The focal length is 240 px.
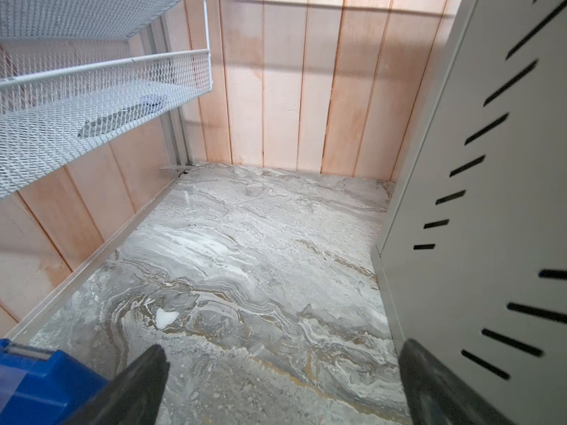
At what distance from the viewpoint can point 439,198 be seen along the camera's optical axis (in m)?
0.164

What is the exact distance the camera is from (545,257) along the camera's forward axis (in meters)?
0.092

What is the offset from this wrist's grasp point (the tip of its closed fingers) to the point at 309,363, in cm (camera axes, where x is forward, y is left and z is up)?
(9.9, -2.2, -6.2)

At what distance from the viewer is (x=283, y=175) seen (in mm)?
434

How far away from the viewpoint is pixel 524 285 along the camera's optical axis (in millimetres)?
99

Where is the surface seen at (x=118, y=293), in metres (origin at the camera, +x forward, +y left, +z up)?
(0.235, 0.164, -0.075)

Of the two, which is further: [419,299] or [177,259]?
[177,259]

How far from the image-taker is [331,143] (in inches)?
17.94

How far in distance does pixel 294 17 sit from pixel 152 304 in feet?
1.336

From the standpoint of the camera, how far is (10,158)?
125 mm

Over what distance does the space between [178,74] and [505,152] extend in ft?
0.931

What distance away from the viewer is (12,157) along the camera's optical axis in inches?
4.96

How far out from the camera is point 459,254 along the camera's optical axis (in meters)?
0.139

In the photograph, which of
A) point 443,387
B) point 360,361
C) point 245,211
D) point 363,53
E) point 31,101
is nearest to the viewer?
point 443,387

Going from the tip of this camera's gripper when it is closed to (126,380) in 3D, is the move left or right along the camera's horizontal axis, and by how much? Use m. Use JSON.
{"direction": "left", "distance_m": 0.047}

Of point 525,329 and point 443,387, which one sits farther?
point 525,329

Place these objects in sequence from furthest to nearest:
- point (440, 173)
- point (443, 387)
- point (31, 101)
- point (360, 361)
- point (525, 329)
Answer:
point (360, 361)
point (440, 173)
point (31, 101)
point (525, 329)
point (443, 387)

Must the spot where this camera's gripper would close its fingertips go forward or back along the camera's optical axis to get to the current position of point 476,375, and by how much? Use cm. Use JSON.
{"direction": "forward", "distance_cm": 2.4}

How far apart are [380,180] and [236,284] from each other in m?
0.320

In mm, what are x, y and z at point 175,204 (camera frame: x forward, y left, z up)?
(353, 159, 10)

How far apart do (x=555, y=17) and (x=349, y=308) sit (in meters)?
0.214

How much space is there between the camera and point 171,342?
201 mm

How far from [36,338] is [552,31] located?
0.375m

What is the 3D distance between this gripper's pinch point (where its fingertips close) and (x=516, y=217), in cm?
11.7

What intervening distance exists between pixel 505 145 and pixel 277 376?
19.9 cm

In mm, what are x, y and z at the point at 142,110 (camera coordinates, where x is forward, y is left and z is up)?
(220, 129, 87)

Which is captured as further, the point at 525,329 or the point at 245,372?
the point at 245,372
